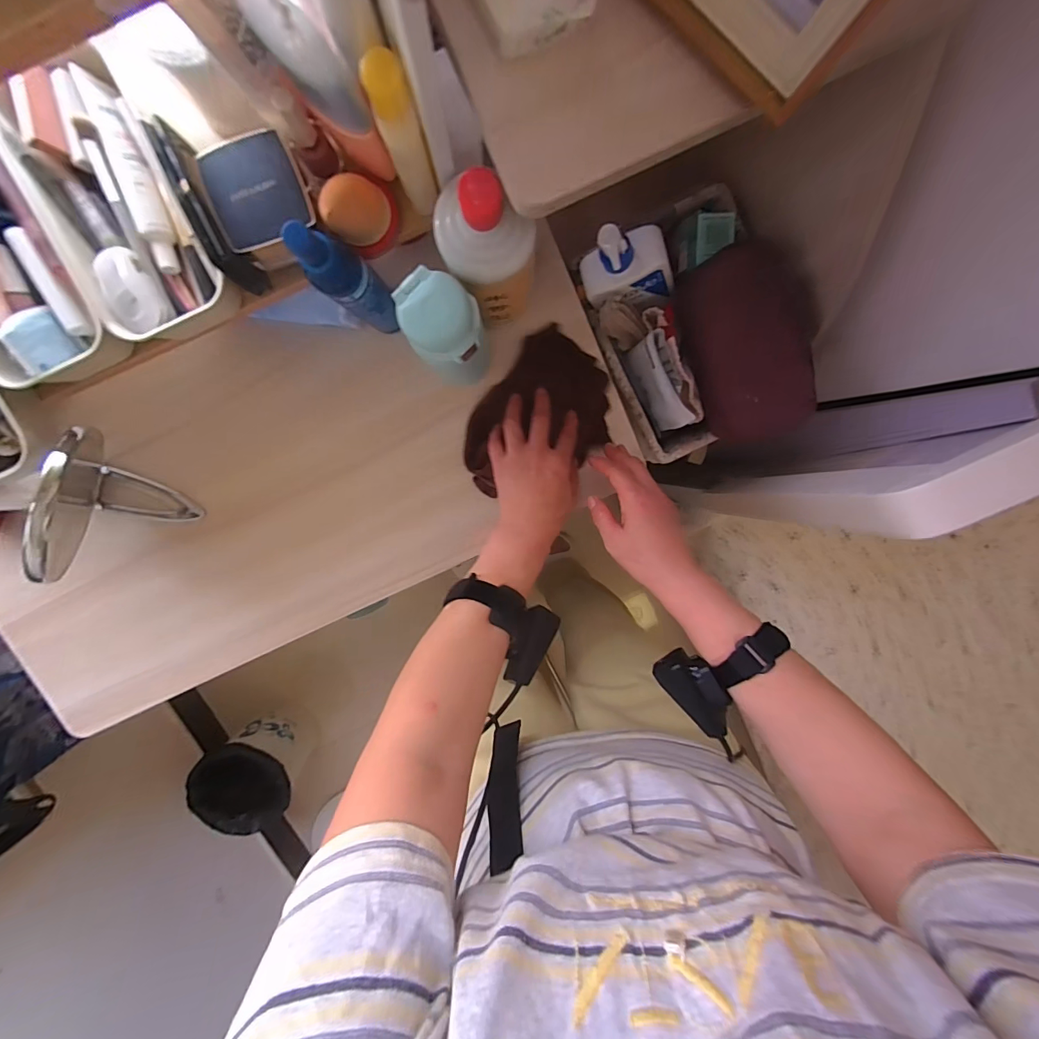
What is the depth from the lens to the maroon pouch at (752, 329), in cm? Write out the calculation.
Edge pixels: (743, 239), (743, 443)
Actual size across the view ≈ 22.9 cm
Size in the image = 443 - 239 = 204 px
Focal length ≈ 440 px
Depth = focal length · actual size / size in the image = 440 · 22.9 / 204 = 49.4 cm
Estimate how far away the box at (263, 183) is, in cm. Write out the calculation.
Edge pixels: (227, 140), (273, 244)
Actual size across the view ≈ 8.3 cm
Size in the image = √((273 - 227)² + (244 - 140)²) = 114 px
Depth = focal length · actual size / size in the image = 440 · 8.3 / 114 = 32.0 cm
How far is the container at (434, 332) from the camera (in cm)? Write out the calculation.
Edge pixels: (404, 279), (486, 371)
Actual size across the view ≈ 11.2 cm
Size in the image = √((486 - 404)² + (371 - 279)²) = 123 px
Depth = focal length · actual size / size in the image = 440 · 11.2 / 123 = 40.1 cm
